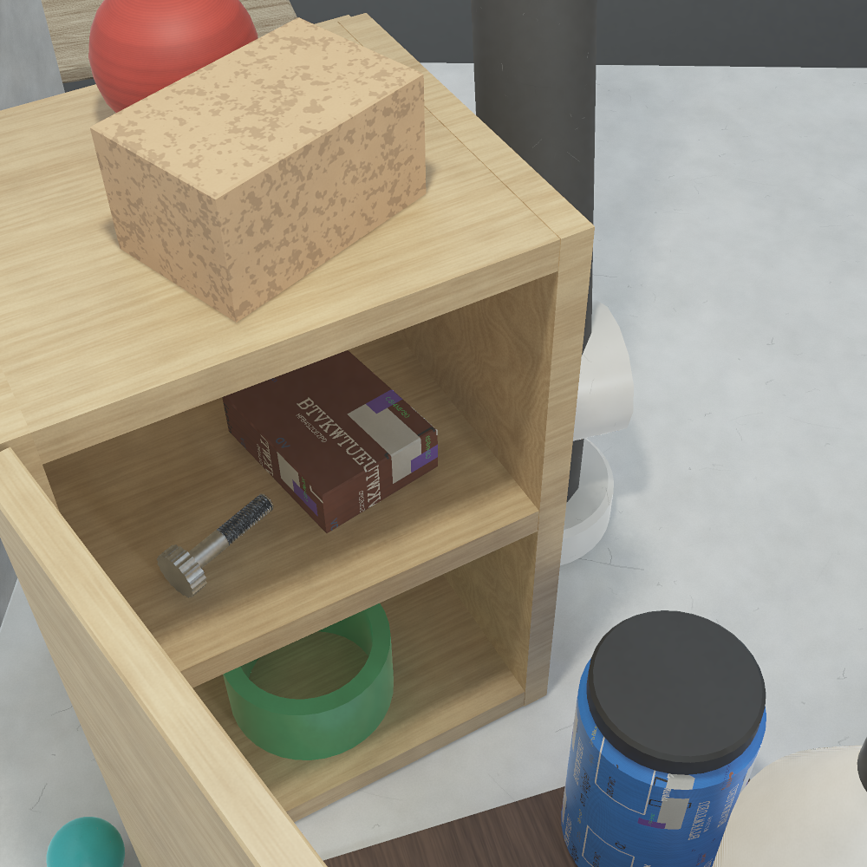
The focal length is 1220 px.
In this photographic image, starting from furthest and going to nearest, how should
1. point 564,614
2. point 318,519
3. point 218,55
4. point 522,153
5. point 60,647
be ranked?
point 564,614 → point 522,153 → point 318,519 → point 218,55 → point 60,647

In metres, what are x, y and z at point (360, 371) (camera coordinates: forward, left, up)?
(0.620, 0.037, 0.031)

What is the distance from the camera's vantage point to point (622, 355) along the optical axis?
0.71 m

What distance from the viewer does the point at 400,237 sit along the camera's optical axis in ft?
1.56

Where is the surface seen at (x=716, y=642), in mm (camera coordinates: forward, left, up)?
(573, -133, -98)

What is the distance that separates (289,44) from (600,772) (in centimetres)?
34.8

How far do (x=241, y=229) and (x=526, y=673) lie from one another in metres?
0.36

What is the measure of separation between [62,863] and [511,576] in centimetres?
27.4

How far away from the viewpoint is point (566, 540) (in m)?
0.77

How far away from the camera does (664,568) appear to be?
0.79 meters

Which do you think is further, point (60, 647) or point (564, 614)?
point (564, 614)

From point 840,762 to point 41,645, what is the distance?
20.69 inches

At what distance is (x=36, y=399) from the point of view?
0.42m

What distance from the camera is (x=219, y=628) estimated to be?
0.55 m

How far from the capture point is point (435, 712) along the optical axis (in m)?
0.70

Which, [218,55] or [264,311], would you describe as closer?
[264,311]

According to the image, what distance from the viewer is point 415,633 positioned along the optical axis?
73.8 centimetres
